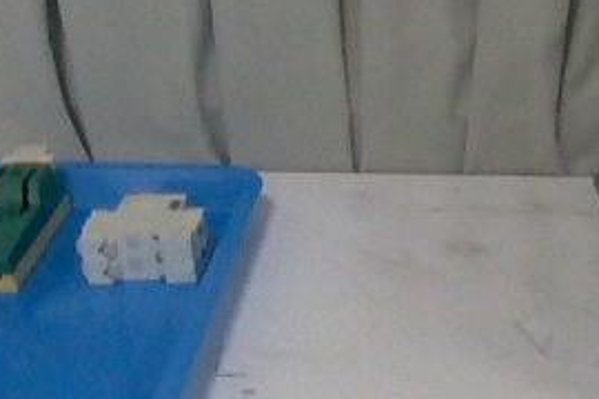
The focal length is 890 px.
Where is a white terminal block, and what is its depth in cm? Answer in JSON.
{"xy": [149, 238], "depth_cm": 59.1}
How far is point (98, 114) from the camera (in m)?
0.717
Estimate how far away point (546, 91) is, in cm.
70.4
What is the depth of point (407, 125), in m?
0.731
